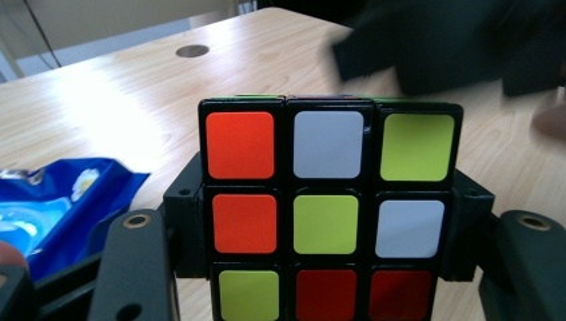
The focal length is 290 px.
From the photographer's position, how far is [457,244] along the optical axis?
0.242ft

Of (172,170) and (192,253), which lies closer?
(192,253)

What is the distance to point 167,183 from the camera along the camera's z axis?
0.766 ft

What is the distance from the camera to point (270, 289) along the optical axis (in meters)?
0.078

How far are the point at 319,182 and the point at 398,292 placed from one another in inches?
1.48

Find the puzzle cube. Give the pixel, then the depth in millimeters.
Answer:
[327, 206], 74 millimeters

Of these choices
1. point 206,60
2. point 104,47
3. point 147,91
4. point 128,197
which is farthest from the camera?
point 104,47

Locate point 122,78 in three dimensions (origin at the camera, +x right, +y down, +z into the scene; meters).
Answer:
(-0.208, -0.106, 0.373)

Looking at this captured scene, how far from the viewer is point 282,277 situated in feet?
0.255

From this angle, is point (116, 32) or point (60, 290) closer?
point (60, 290)

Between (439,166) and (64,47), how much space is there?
1.650 m

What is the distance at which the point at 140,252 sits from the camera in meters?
0.060

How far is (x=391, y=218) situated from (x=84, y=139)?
0.300 m

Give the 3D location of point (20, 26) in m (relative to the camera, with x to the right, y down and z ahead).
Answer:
(-1.043, -0.534, 1.148)

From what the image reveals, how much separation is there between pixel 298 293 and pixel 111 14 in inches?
65.64

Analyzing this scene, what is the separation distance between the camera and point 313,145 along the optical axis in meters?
0.072

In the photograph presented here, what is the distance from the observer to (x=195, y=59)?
0.413 metres

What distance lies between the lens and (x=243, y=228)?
76mm
